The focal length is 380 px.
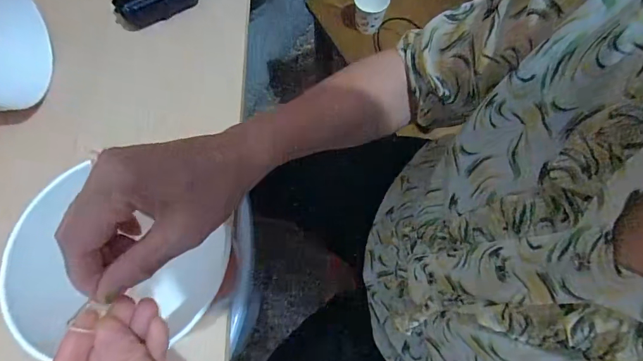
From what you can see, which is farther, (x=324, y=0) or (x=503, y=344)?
(x=324, y=0)

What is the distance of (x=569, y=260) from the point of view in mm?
230

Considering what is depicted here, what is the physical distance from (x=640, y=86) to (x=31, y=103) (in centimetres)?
58.8

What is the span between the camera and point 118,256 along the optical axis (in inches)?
9.34

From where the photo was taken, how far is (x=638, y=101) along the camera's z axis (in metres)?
0.195

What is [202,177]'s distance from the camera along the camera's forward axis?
241 mm

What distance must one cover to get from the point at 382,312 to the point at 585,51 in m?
0.331

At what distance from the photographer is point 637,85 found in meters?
0.198

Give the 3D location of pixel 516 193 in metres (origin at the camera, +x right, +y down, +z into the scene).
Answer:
(0.142, 0.009, 0.270)

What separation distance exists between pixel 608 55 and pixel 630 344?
0.161 m

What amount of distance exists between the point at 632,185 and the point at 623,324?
0.240ft

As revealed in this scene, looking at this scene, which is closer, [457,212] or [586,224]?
[586,224]

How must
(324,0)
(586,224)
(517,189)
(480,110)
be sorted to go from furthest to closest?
(324,0)
(480,110)
(517,189)
(586,224)

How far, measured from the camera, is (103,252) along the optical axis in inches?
9.25

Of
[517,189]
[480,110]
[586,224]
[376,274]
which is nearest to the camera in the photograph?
[586,224]

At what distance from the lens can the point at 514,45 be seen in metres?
0.277

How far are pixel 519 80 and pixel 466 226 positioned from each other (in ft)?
0.393

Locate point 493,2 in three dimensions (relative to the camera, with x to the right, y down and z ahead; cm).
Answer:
(14.1, -14.6, 29.9)

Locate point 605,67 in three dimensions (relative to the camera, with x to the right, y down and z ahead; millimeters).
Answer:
(171, -68, 218)

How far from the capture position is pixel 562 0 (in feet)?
0.803

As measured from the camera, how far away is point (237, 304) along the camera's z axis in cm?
43.3

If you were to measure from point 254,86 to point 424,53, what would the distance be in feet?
3.360
